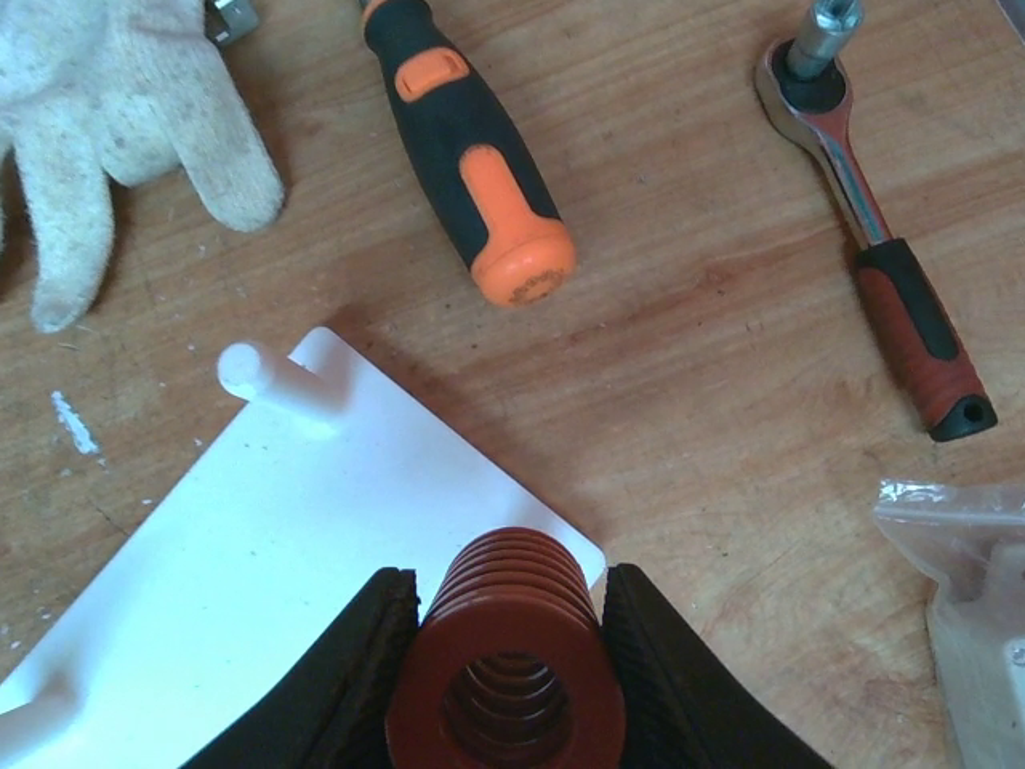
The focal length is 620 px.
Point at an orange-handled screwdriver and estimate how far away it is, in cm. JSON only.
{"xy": [478, 175], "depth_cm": 18.8}
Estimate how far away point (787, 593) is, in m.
0.198
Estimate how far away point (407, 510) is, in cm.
19.1
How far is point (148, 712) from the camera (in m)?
0.182
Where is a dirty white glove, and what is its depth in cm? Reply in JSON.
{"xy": [116, 87], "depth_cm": 19.6}
